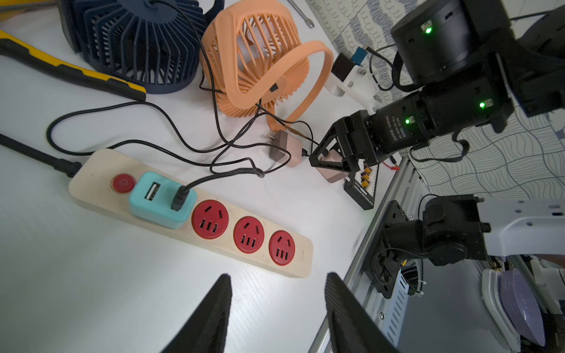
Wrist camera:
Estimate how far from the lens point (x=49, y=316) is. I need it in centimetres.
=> 14.5 centimetres
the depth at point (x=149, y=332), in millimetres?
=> 171 millimetres
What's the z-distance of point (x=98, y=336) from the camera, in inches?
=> 6.1 inches
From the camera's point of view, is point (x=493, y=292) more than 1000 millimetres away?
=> no
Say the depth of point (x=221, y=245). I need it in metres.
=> 0.199 metres
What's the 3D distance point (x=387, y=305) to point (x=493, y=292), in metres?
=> 0.450 metres
